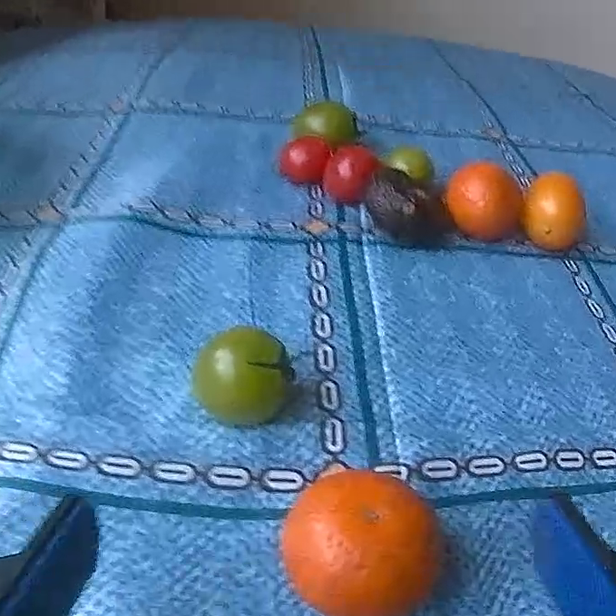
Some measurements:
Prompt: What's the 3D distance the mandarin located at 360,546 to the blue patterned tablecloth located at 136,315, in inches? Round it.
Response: About 5 in.

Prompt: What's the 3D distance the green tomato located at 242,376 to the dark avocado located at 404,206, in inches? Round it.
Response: About 5 in.

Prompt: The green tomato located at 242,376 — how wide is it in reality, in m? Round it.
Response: Roughly 0.03 m.

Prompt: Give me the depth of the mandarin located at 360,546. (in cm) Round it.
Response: Roughly 12 cm.

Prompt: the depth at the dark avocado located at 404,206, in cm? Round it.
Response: It's 23 cm away.

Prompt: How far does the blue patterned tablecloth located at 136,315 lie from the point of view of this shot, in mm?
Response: 195 mm from the camera.

